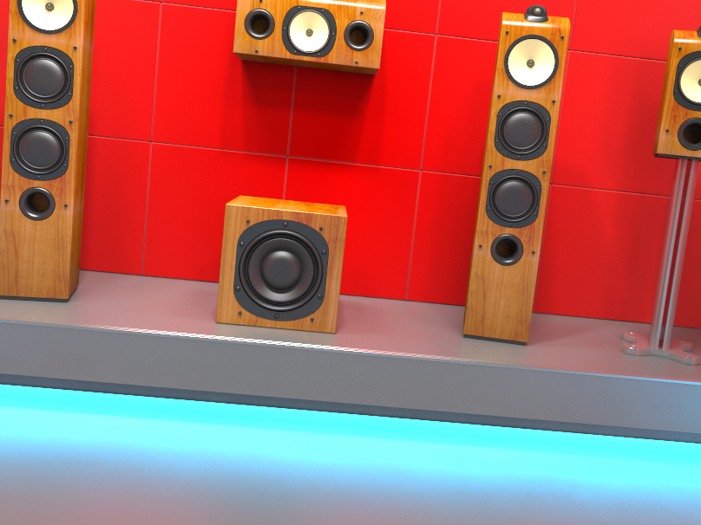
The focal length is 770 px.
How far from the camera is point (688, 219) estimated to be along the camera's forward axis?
2.40 m

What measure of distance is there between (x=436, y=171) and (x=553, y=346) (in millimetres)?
805

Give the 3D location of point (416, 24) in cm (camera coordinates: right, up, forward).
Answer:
(24, 87, 278)

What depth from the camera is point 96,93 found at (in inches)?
110

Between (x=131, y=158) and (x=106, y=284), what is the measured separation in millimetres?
481

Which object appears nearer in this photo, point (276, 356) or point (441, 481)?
point (441, 481)

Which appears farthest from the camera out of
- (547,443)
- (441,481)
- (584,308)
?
(584,308)

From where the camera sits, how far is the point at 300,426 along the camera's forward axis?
224cm

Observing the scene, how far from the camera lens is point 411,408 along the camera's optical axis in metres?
2.18

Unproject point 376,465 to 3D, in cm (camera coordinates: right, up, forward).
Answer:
(7, -53, 202)

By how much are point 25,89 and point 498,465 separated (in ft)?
5.64

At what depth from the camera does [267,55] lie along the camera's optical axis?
101 inches

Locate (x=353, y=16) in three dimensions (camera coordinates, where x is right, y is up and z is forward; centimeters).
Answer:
(1, 83, 255)

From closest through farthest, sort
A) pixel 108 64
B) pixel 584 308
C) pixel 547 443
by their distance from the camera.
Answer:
1. pixel 547 443
2. pixel 108 64
3. pixel 584 308

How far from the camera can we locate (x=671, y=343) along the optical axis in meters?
2.57

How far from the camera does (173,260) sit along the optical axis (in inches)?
114

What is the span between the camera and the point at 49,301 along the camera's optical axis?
237cm

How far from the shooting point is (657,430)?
2424 millimetres

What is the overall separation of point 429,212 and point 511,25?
820 mm

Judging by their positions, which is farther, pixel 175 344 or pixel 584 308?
pixel 584 308

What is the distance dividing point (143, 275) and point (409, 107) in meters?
1.18

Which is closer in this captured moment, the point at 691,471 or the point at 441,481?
the point at 441,481

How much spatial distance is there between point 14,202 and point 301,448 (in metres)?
1.12
